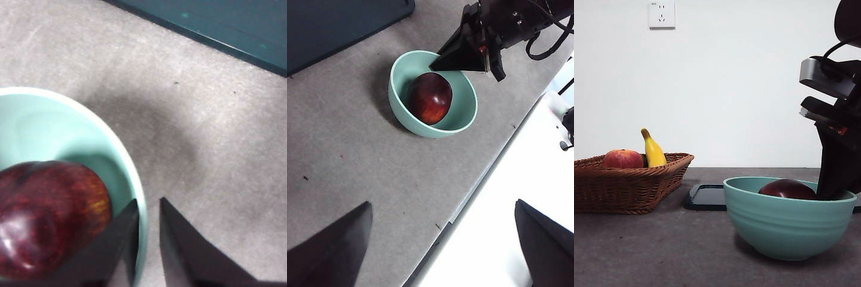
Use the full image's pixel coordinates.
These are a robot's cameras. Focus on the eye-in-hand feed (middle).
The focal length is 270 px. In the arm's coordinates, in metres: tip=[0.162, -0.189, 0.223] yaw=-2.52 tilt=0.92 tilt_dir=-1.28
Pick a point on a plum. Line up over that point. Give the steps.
Plum: pixel (429, 96)
Where the gripper would land: (368, 256)
Offset right in the picture ≈ 0.038 m
Offset up in the picture ≈ 0.172 m
Picture right, in the arm's axes = (cos(yaw), sin(yaw)) = (cos(-2.52), sin(-2.52)) = (-0.813, -0.582)
Picture up, in the arm's axes = (-sin(yaw), cos(yaw)) = (0.582, -0.813)
Move = offset right × picture right + offset up × picture up = 0.038 × (-0.813, -0.582) + 0.172 × (0.582, -0.813) = (0.069, -0.162) m
New position = tip + move = (0.162, -0.189) + (0.069, -0.162) = (0.231, -0.351) m
Distance to move = √(0.069² + (-0.162)²) = 0.176 m
Lined up already (within 0.02 m)? 0.176 ≥ 0.02, so no
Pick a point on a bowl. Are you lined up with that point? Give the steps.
Bowl: pixel (459, 120)
Where the gripper would land: (368, 256)
Offset right in the picture ≈ 0.092 m
Offset up in the picture ≈ 0.169 m
Picture right, in the arm's axes = (cos(yaw), sin(yaw)) = (cos(-2.52), sin(-2.52)) = (-0.813, -0.582)
Picture up, in the arm's axes = (-sin(yaw), cos(yaw)) = (0.582, -0.813)
Move = offset right × picture right + offset up × picture up = 0.092 × (-0.813, -0.582) + 0.169 × (0.582, -0.813) = (0.024, -0.191) m
New position = tip + move = (0.162, -0.189) + (0.024, -0.191) = (0.186, -0.380) m
Distance to move = √(0.024² + (-0.191)²) = 0.193 m
Lined up (within 0.02 m)? 0.193 ≥ 0.02, so no
